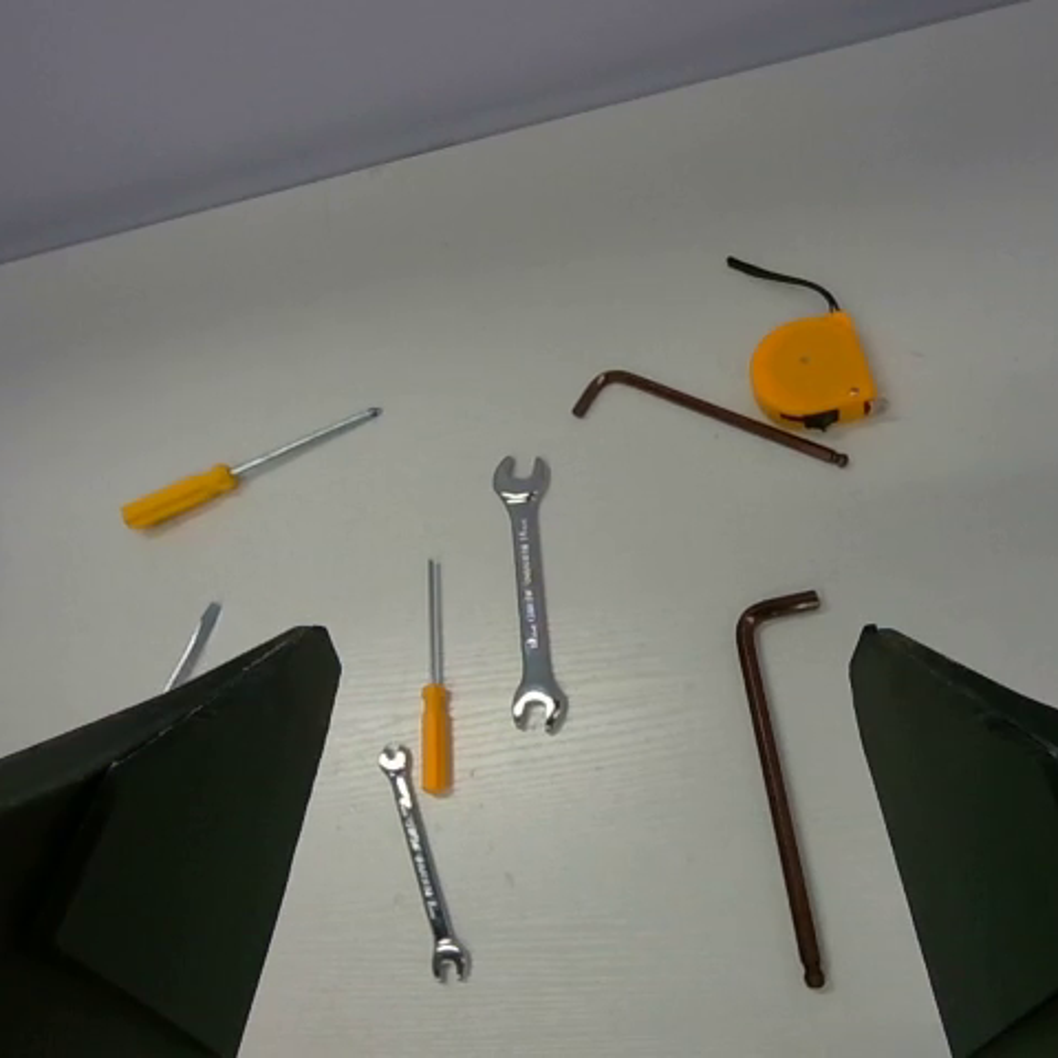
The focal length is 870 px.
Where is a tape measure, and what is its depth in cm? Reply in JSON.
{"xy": [812, 384], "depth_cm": 42.1}
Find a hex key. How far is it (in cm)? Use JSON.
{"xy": [787, 605], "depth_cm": 39.5}
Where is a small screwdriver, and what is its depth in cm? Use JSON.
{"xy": [195, 490], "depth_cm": 49.9}
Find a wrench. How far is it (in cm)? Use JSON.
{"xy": [538, 688], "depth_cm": 40.7}
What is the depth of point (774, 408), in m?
0.424
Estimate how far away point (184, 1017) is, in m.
0.097
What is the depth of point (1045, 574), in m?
0.374
